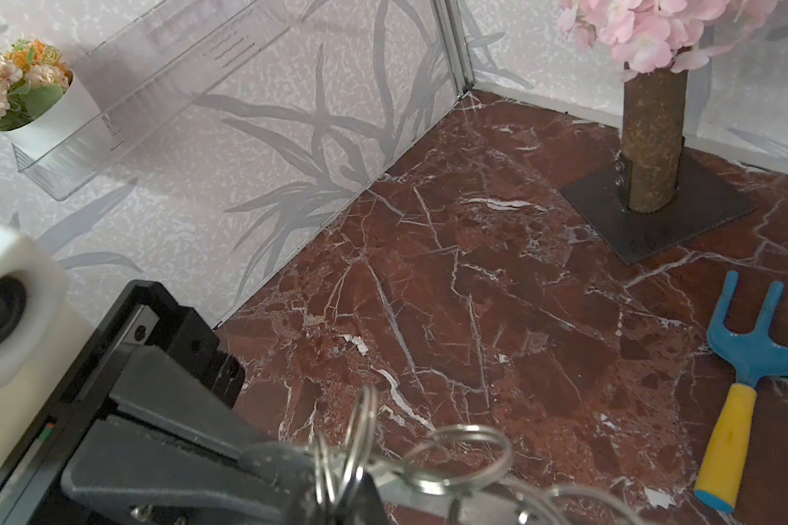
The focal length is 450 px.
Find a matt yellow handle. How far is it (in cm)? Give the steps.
Position in the image: (730, 437)
Edge pixels: (712, 507), (744, 385)
Apparent size = √((744 - 712)² + (507 - 385)²) = 126 px
Real size ≈ 10.3 cm
Depth = focal length · real size / apparent size = 450 · 10.3 / 126 = 36.8 cm
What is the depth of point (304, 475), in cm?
8.9
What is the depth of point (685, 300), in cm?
46.7
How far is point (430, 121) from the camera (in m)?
0.897
